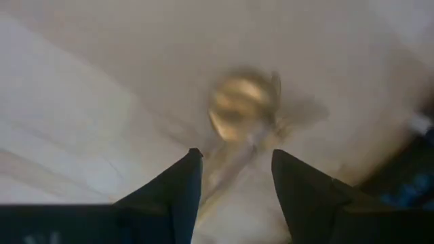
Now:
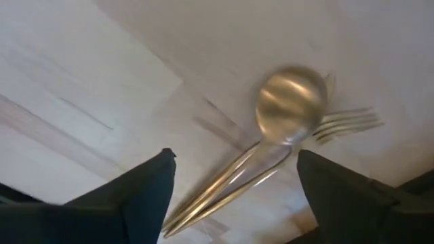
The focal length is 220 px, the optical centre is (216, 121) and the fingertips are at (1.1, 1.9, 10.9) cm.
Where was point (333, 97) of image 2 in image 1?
[282, 93]
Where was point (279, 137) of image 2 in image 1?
[238, 137]
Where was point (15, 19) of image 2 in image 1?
out of view
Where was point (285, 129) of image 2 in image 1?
[243, 130]
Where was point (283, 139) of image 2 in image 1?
[243, 139]
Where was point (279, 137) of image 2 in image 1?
[238, 138]
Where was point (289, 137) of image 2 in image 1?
[247, 135]
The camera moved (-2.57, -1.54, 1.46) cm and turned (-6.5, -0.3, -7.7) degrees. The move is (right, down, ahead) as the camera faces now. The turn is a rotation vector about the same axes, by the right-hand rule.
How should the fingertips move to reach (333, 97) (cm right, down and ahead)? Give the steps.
Match in image 1: (282, 93)
Lens distortion: small
With the camera's turn undone = (282, 93) rotated by (6.5, 0.3, 7.7) degrees = (289, 77)
Shift in x = 289 − 333 = -44 px
Pixels from centre = 289 − 216 = 73 px
Depth = (focal length × move right − pixels from centre × move ahead) ÷ shift = (220 × (-2.57) − 73 × 1.46) ÷ (-44) = (-565.4 − 106.58) ÷ (-44) = -671.98 ÷ (-44) = 15.3 cm
Right of the camera = (x − centre x) × depth ÷ focal length = (333 − 216) × 15.3 ÷ 220 = 8.1 cm
Down from the camera = (y − centre y) × depth ÷ focal length = (97 − 121) × 15.3 ÷ 220 = -1.7 cm
From the fingertips = (right, down, depth) − fingertips = (8.1, -1.7, 15.3) − (1.1, 1.9, 10.9) = (7.0, -3.6, 4.4) cm
Would the fingertips close on that exact spot? no
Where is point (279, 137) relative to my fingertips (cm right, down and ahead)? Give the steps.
Match in image 1: (238, 137)
Lens distortion: small
With the camera's turn undone = (238, 137) rotated by (6.5, 0.3, 7.7) degrees = (238, 115)
Shift in x = 238 − 279 = -41 px
Pixels from centre = 238 − 216 = 22 px
Depth = (focal length × move right − pixels from centre × move ahead) ÷ shift = (220 × (-2.57) − 22 × 1.46) ÷ (-41) = (-565.4 − 32.12) ÷ (-41) = -597.52 ÷ (-41) = 14.6 cm
Right of the camera = (x − centre x) × depth ÷ focal length = (279 − 216) × 14.6 ÷ 220 = 4.2 cm
Down from the camera = (y − centre y) × depth ÷ focal length = (137 − 121) × 14.6 ÷ 220 = 1.1 cm
From the fingertips = (right, down, depth) − fingertips = (4.2, 1.1, 14.6) − (1.1, 1.9, 10.9) = (3.1, -0.8, 3.7) cm
Would the fingertips close on that exact spot? no
